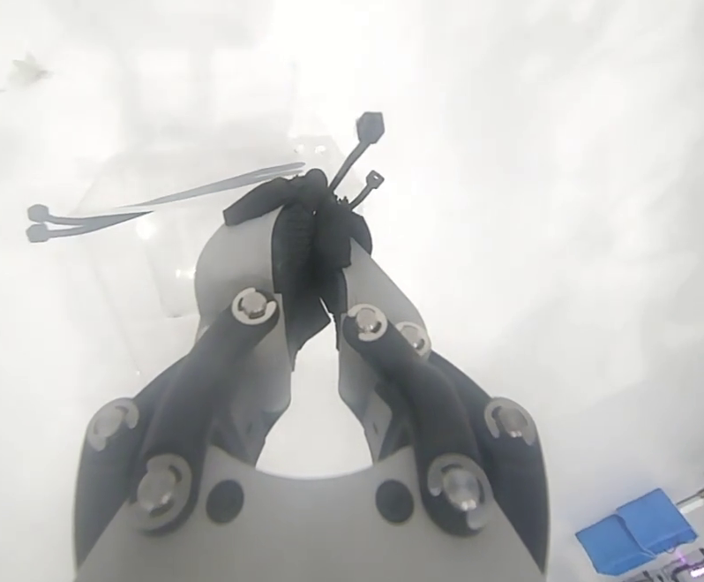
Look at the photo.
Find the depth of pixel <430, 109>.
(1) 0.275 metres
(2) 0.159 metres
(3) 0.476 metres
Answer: 2
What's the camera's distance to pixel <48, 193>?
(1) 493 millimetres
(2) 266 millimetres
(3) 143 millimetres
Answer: 3
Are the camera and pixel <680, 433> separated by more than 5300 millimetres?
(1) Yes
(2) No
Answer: 2
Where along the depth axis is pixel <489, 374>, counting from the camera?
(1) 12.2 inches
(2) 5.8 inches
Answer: 1
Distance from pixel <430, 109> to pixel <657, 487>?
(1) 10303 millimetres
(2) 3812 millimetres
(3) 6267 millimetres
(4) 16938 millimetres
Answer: 2
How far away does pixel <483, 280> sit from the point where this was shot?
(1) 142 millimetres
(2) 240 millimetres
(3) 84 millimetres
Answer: 2
